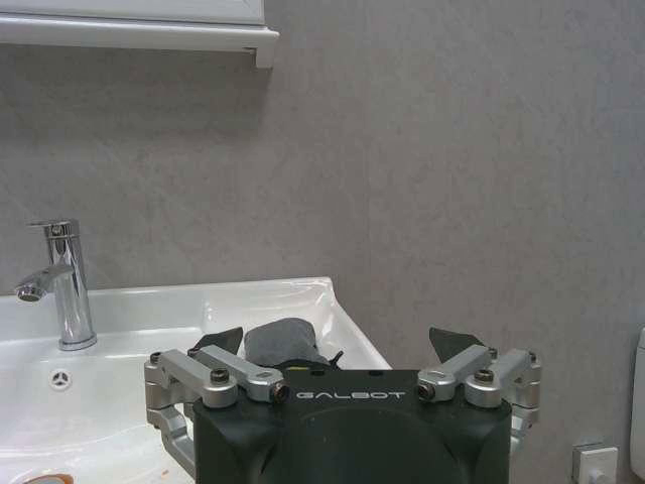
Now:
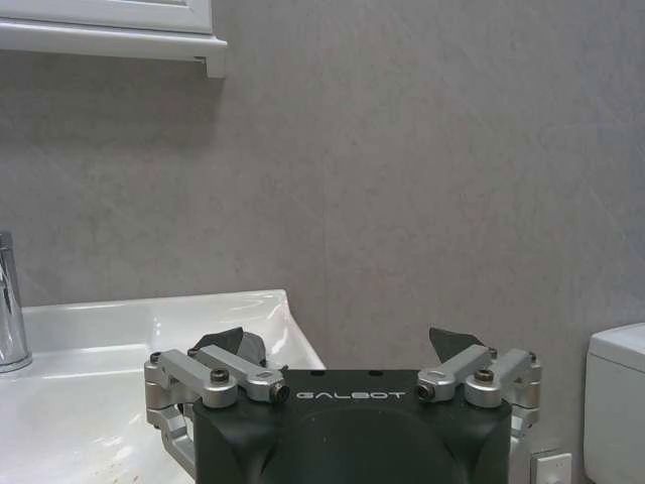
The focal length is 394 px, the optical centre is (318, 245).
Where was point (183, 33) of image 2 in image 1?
[236, 25]
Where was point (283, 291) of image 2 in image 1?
[328, 279]
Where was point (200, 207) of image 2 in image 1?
[248, 196]
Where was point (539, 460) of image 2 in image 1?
[583, 453]
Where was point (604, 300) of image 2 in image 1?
out of view
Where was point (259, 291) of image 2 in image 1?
[305, 278]
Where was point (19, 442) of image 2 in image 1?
[91, 414]
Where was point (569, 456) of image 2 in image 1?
[615, 450]
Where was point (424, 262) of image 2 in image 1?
[468, 251]
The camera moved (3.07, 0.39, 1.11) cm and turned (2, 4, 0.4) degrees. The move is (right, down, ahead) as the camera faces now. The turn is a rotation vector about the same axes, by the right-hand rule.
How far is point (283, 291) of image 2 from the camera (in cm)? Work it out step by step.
In image 1: (328, 279)
Lens distortion: small
Without the rotation = (328, 279) rotated by (-2, -4, -0.4) degrees = (301, 293)
Shift in x = 301 - 283 = 18 px
Pixels from centre = 301 - 318 = -17 px
Depth = (focal length * move right - pixels from centre * move ahead) / shift = (394 * 3.07 - (-17) * 1.11) / 18 = (1209.58 - (-18.87)) / 18 = 1228.45 / 18 = 68.2 cm
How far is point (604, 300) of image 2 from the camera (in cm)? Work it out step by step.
In image 1: out of view, so can't triangulate
Depth: about 88.8 cm
